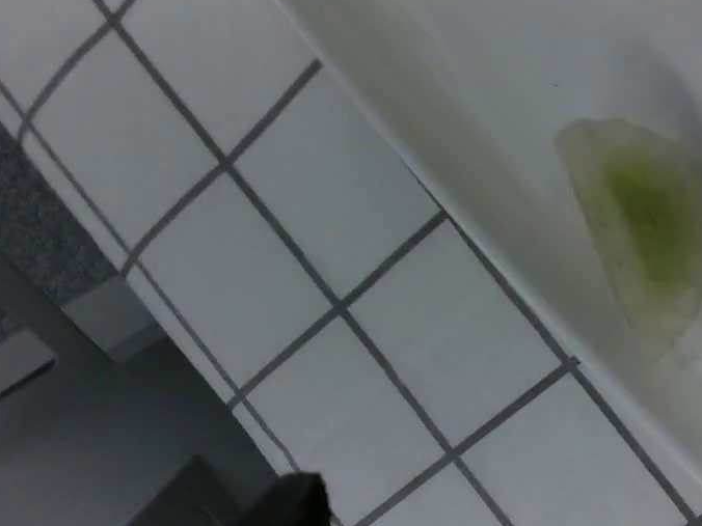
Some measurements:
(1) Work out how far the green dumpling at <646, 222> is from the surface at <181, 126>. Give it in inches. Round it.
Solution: about 5 inches
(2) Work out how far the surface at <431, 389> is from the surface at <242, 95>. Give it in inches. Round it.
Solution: about 3 inches
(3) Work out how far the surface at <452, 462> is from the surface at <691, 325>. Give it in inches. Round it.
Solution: about 3 inches
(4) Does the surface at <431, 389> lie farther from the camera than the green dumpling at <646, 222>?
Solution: yes
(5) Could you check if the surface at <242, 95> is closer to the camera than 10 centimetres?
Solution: no
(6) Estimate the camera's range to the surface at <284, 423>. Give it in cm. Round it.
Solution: about 26 centimetres
